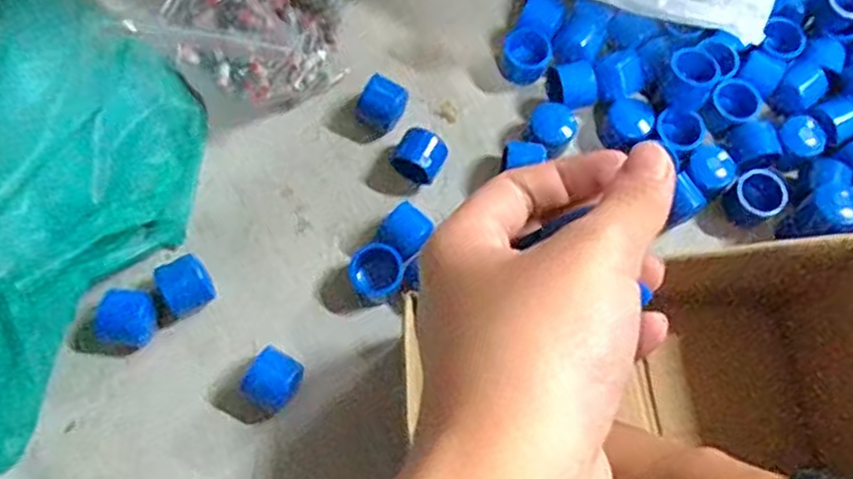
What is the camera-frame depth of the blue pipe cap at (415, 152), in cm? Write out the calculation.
Edges: (435, 133), (405, 178)
True size across the view ~ 4.3 cm
Size in the image = sqrt((435 - 405)**2 + (178 - 133)**2) = 54 px
Focal length ~ 720 px
Distance = focal length * true size / size in the image = 720 * 4.3 / 54 = 57.3 cm
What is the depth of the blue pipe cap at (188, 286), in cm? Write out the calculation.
Edges: (169, 262), (196, 311)
True size across the view ~ 4.0 cm
Size in the image = sqrt((196 - 169)**2 + (311 - 262)**2) = 56 px
Distance = focal length * true size / size in the image = 720 * 4.0 / 56 = 51.4 cm
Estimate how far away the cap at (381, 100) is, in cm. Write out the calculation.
Edges: (394, 82), (369, 127)
True size across the view ~ 4.1 cm
Size in the image = sqrt((394 - 369)**2 + (127 - 82)**2) = 51 px
Distance = focal length * true size / size in the image = 720 * 4.1 / 51 = 57.9 cm
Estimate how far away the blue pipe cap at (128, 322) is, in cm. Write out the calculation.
Edges: (92, 320), (157, 320)
True size across the view ~ 4.6 cm
Size in the image = 157 - 92 = 65 px
Distance = focal length * true size / size in the image = 720 * 4.6 / 65 = 51.0 cm
